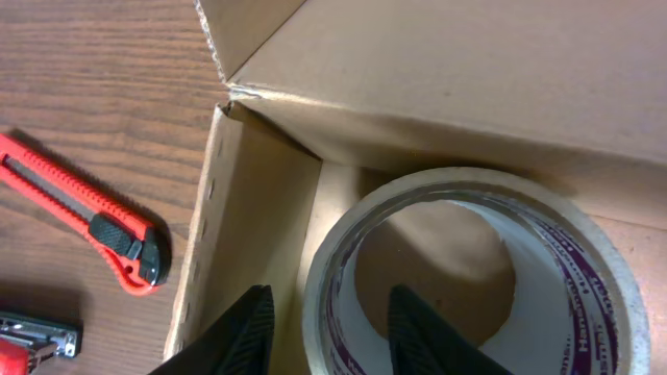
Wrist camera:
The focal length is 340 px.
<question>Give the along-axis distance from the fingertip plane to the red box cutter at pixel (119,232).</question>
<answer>0.085 m or so.</answer>
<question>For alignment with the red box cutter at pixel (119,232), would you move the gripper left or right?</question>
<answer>I'd say left.</answer>
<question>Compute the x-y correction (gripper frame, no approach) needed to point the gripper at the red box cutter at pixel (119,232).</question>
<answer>Move the gripper 0.117 m left and 0.029 m down.</answer>
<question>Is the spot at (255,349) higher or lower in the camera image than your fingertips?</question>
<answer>The spot at (255,349) is lower in the camera image.</answer>
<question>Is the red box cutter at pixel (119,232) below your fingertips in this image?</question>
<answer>No.</answer>
